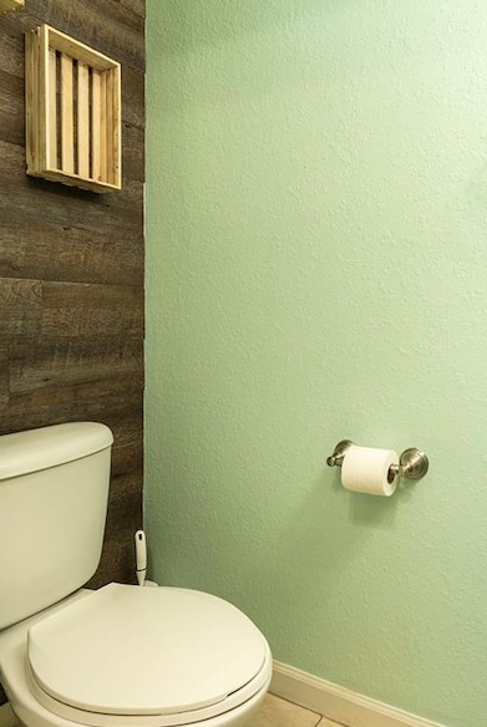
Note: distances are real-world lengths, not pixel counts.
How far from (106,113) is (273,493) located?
3.40 ft

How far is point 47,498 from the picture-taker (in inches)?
44.1

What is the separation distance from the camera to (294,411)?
1.39m

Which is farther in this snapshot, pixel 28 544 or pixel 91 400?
pixel 91 400

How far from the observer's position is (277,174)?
4.49 feet

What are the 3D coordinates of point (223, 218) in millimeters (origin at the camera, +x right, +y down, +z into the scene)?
(-50, -377, 1468)

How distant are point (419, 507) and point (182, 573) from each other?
2.46ft

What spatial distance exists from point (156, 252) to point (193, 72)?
478mm

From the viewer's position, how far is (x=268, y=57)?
1352 millimetres

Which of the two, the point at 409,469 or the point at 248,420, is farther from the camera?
the point at 248,420

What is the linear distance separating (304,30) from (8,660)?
4.73 feet

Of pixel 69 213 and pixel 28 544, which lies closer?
pixel 28 544

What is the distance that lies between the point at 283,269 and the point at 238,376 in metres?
0.30

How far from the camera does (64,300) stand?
1387mm

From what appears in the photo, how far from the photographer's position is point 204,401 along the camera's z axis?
1544 millimetres

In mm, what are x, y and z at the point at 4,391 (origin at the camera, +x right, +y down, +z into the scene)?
(-522, 61, 1265)

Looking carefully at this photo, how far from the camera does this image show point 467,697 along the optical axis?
1.21m

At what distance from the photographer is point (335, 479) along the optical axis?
1346mm

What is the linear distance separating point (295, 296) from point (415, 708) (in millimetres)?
996

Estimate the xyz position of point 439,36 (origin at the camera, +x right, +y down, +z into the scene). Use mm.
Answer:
(402, -670, 1137)

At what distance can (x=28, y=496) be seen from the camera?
108cm
